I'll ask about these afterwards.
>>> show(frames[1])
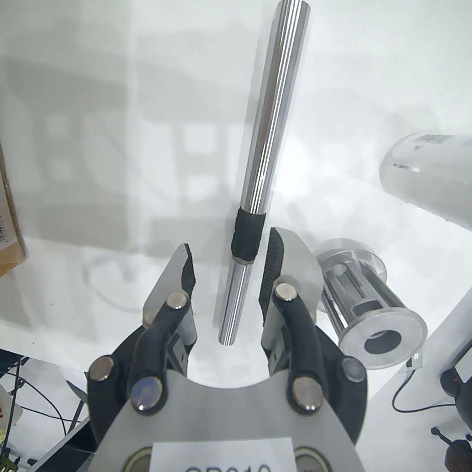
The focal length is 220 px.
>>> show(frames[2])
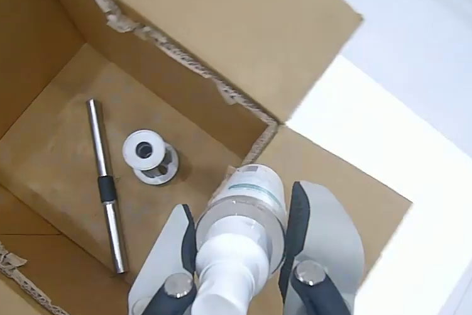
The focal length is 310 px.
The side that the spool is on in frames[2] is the left.
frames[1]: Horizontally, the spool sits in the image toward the right.
